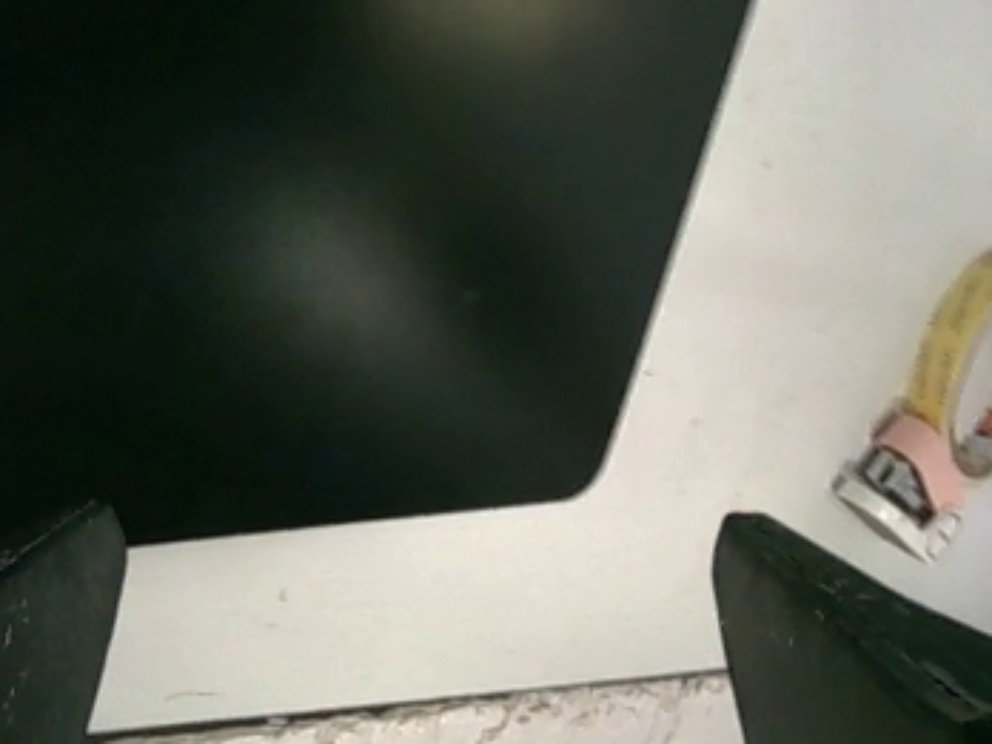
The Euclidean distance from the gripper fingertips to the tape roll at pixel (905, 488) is 0.339 m.
